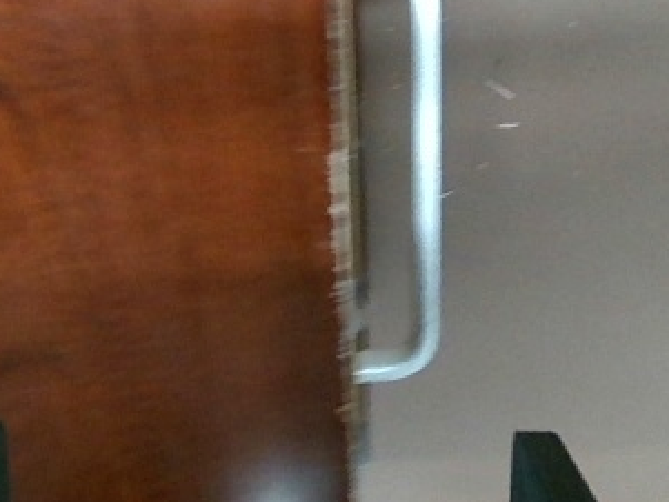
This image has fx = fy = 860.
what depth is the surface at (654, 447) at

The depth is 57.0 cm.

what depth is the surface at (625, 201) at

The depth is 49.4 cm.

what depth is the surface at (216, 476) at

The depth is 30.1 cm.

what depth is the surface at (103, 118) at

The depth is 24.3 cm.

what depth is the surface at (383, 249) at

The depth is 50.1 cm.

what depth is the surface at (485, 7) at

The depth is 44.2 cm.

